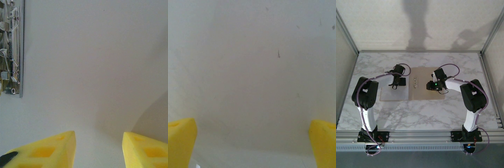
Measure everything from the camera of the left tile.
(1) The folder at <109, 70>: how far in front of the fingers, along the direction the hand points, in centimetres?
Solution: Approximately 2.0 cm.
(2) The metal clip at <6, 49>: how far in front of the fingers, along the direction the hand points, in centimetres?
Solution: Approximately 6.2 cm.
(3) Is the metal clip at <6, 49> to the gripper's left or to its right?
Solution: Left.
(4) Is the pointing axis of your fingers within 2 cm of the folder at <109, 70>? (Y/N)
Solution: N.
